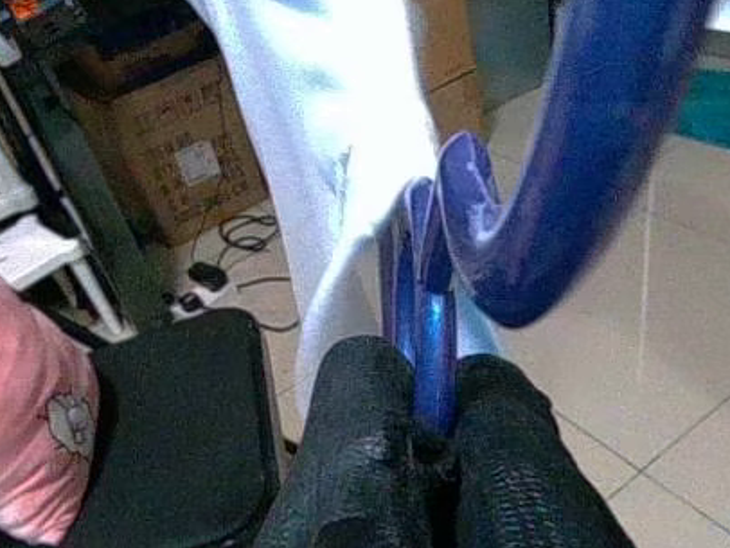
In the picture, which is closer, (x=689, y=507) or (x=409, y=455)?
(x=409, y=455)

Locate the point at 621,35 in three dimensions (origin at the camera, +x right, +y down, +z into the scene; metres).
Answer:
(0.024, -0.023, 0.070)

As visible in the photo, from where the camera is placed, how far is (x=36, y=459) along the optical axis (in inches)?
28.61

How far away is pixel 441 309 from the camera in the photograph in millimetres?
89

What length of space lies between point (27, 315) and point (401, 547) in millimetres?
809

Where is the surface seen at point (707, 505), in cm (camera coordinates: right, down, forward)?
(45.8, 31.0, 95.4)

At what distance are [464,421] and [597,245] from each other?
0.98 inches

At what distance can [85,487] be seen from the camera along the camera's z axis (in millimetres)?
792

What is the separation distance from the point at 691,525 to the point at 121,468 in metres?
0.724

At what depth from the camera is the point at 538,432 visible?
0.075m

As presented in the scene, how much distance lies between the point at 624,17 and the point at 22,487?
779 mm

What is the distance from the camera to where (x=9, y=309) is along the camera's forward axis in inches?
29.76

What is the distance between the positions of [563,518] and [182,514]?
0.725m

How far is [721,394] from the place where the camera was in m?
1.090

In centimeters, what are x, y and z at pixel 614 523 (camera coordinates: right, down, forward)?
(2.3, 2.3, 6.6)

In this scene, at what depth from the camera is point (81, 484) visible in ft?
2.580

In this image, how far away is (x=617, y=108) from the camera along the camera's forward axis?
69 millimetres

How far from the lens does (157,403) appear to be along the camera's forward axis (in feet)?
2.853
